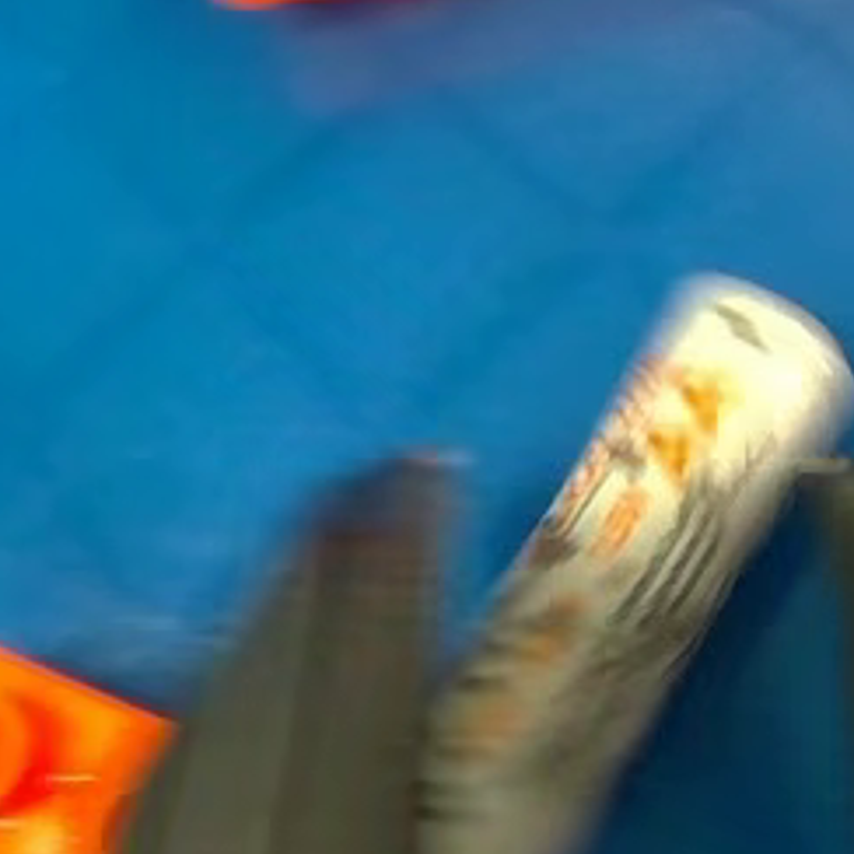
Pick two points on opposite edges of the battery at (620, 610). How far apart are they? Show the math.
Physical span ≈ 1.5 cm
Edge pixels: (522, 550), (689, 652)
Span in the image = √((689 − 522)² + (652 − 550)²) = 196 px
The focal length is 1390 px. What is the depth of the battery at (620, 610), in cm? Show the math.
Depth = focal length × physical span ÷ span in the image = 1390 × 1.5 ÷ 196 = 10.6 cm
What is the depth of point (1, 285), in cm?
14.4
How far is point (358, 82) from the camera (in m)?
0.141
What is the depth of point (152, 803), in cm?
6.7
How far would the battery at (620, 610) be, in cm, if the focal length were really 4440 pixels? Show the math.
Depth = focal length × physical span ÷ span in the image = 4440 × 1.5 ÷ 196 = 34.0 cm
